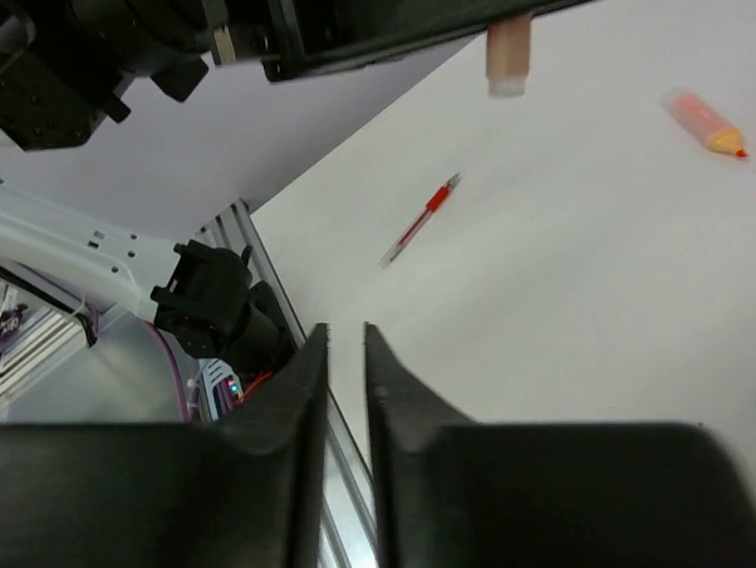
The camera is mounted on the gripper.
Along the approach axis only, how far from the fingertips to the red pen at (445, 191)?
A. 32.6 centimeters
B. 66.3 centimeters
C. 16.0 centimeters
A.
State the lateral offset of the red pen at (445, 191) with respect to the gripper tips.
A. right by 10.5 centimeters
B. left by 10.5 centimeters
A.
